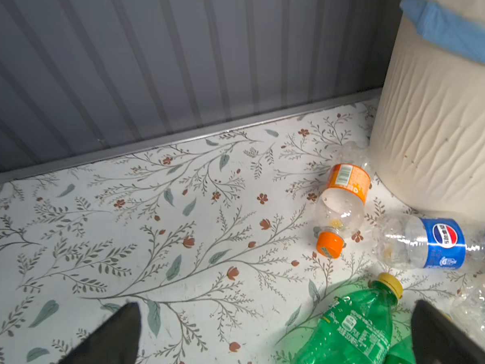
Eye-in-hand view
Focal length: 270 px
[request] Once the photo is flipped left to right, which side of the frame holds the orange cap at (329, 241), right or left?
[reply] left
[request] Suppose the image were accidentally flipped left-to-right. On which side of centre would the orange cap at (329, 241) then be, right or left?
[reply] left
